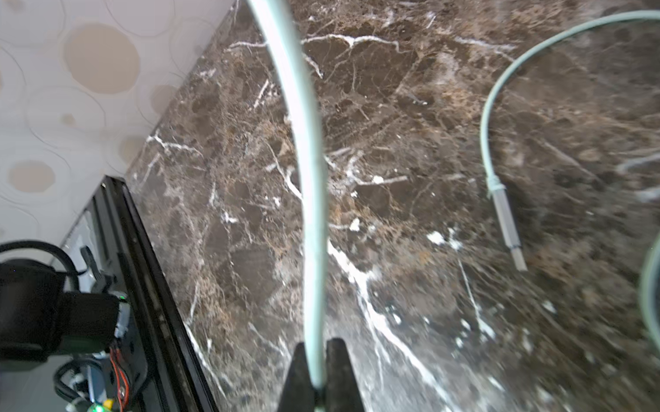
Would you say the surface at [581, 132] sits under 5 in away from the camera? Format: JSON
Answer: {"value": false}
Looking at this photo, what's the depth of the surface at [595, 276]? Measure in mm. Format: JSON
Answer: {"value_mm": 158}
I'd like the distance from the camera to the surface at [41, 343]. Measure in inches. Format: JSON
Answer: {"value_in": 10.9}
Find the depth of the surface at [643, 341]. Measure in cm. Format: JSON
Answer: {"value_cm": 14.4}
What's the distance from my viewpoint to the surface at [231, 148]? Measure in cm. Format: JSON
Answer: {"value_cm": 36.1}
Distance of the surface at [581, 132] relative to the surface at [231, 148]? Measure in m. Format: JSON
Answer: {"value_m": 0.330}
